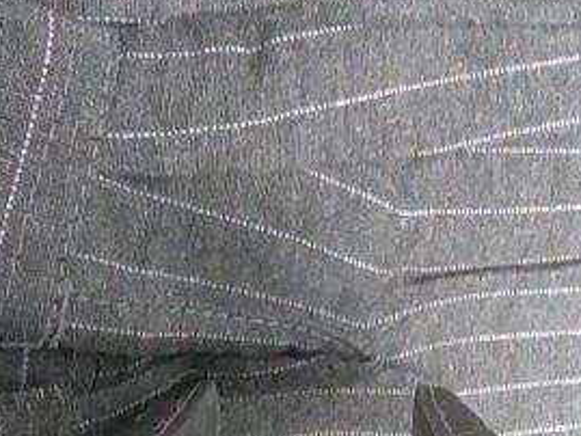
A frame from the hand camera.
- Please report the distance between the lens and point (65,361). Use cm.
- approx. 13.1cm
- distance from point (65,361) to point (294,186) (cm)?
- approx. 4.6cm
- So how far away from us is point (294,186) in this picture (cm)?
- approx. 14.3cm
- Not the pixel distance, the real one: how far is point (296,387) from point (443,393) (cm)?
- approx. 2.8cm
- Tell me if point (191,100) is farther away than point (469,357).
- no
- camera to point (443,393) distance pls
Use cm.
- approx. 14.2cm
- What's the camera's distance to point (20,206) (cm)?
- approx. 12.4cm
